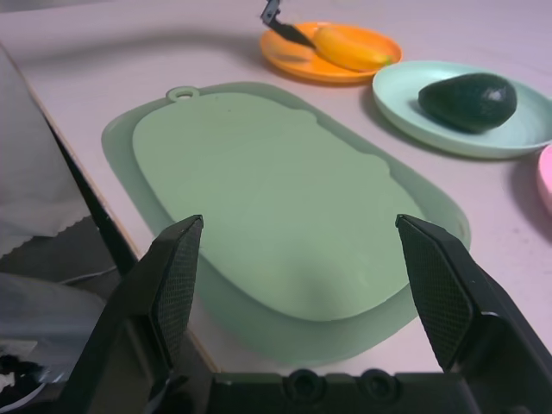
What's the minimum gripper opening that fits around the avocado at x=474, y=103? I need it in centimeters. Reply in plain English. The avocado at x=474, y=103 is approximately 5.5 cm in width.
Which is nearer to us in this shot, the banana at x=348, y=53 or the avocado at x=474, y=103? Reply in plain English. Between the banana at x=348, y=53 and the avocado at x=474, y=103, the lens is nearest to the avocado.
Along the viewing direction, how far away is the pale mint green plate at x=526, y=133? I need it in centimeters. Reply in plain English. The pale mint green plate at x=526, y=133 sits 33.9 cm from the camera.
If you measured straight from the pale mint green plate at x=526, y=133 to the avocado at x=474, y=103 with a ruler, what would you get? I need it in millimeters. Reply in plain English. The estimated distance from the avocado at x=474, y=103 to the pale mint green plate at x=526, y=133 is 71 mm.
